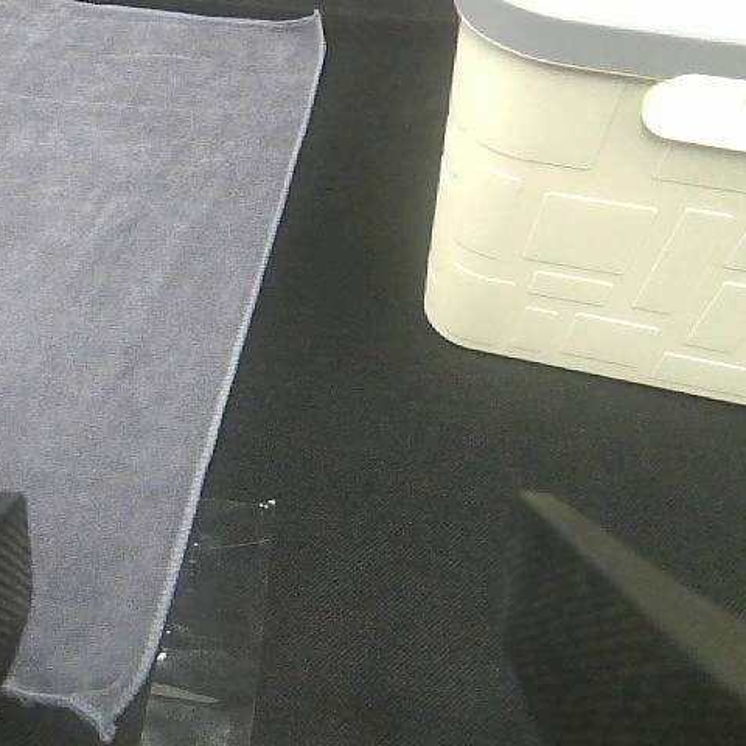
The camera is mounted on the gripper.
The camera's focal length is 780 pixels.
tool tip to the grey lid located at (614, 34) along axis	19.8 cm
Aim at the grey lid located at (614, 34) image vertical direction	up
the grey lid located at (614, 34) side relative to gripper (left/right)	right
